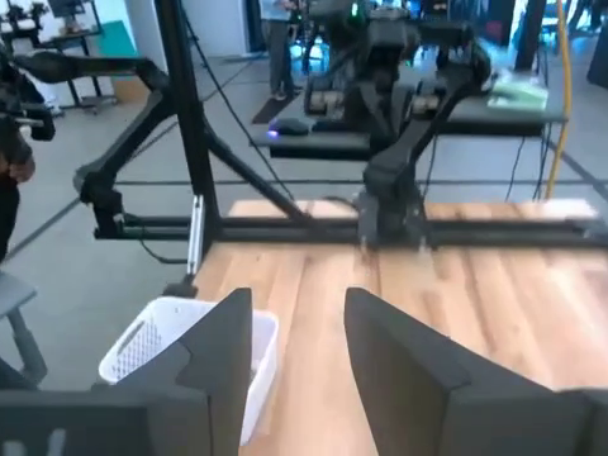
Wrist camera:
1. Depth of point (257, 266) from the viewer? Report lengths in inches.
That's 30.6 inches.
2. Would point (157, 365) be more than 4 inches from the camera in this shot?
Nope.
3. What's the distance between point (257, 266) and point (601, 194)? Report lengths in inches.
Straight line: 111.2 inches.
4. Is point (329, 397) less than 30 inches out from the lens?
Yep.
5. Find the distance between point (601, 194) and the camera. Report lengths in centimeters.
About 278.0 centimeters from the camera.
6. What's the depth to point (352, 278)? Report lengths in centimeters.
That's 73.7 centimeters.
